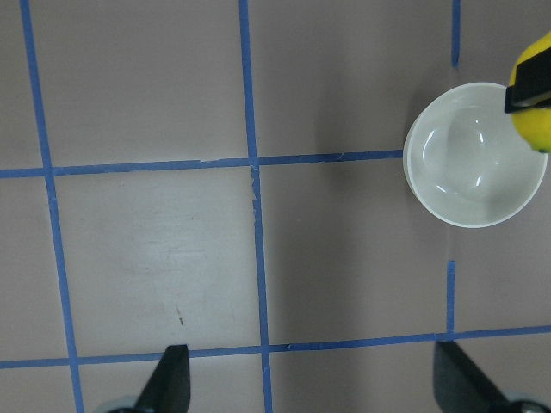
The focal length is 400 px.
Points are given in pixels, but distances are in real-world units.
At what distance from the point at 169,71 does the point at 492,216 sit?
0.40m

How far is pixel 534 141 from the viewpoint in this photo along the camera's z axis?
0.28 m

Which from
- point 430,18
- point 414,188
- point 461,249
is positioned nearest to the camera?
point 414,188

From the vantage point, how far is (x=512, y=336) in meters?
0.52

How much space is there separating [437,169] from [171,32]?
1.147 ft

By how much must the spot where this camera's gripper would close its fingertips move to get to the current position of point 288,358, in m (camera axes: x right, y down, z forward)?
(0.000, 0.138, 0.351)

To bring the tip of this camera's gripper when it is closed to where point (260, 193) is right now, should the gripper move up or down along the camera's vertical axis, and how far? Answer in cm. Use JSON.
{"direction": "up", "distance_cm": 7.4}

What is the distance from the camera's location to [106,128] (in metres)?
0.46

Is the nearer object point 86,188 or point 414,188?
point 414,188

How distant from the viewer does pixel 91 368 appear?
504mm

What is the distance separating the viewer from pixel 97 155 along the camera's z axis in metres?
0.47

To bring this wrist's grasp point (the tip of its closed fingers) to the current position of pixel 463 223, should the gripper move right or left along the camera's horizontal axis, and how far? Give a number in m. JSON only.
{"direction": "right", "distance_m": 0.187}

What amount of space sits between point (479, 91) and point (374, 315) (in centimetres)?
29.0

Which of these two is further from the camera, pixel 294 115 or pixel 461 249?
pixel 461 249

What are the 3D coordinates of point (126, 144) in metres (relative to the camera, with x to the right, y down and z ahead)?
(-0.178, -0.071, 0.465)

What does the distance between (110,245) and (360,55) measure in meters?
0.37

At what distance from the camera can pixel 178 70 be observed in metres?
0.46

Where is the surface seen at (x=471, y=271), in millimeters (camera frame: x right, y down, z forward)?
(244, 84, 506)

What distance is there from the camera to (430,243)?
499 millimetres

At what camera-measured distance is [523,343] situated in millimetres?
523

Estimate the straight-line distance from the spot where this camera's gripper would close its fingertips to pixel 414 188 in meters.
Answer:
0.30

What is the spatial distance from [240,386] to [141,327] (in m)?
0.15

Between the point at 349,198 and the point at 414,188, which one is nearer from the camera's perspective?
the point at 414,188

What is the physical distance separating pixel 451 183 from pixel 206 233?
304mm

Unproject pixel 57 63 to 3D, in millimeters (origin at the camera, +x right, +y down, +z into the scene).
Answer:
(-251, -161, 449)

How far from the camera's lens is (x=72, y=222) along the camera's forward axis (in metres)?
0.48

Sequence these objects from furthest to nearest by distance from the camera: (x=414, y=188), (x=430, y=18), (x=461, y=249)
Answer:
(x=461, y=249), (x=430, y=18), (x=414, y=188)
